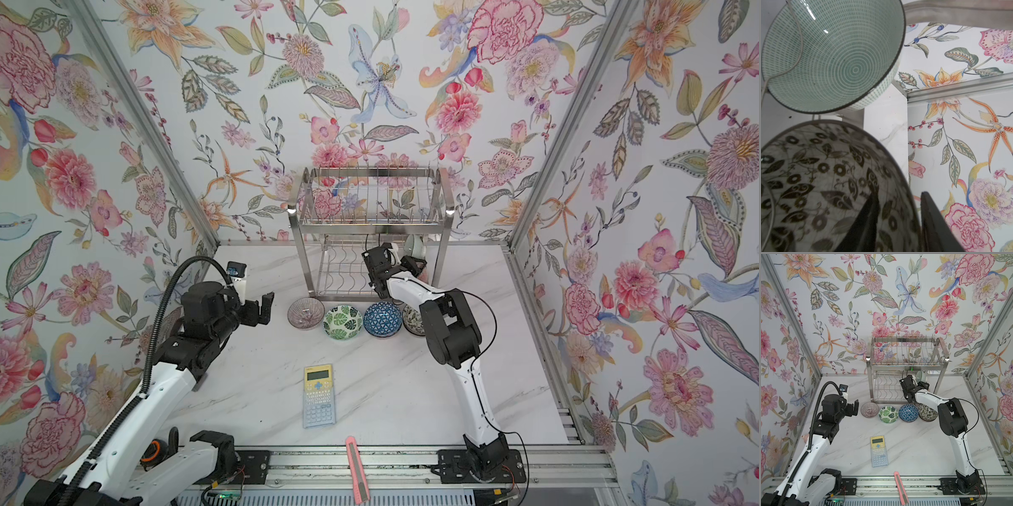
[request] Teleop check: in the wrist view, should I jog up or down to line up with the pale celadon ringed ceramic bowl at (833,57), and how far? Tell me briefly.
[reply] Should be 7.6cm up.
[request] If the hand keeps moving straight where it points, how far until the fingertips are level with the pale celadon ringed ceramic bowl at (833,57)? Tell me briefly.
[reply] It's 8.9cm.
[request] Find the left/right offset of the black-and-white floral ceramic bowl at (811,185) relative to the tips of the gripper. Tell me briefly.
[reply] Should be 7.0cm left.
